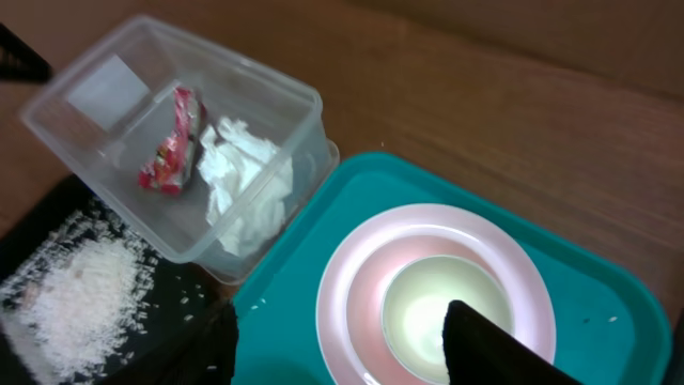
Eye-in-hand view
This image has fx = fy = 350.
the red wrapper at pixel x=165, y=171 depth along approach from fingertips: 30.6 cm
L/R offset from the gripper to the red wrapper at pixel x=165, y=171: left: 20.7 cm
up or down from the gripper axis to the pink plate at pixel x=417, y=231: down
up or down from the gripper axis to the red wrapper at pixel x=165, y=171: down
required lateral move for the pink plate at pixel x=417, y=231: right
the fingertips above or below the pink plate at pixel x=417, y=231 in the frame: below
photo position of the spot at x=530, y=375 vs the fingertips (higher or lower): lower
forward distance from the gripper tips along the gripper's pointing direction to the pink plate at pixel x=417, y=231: 20.6 cm
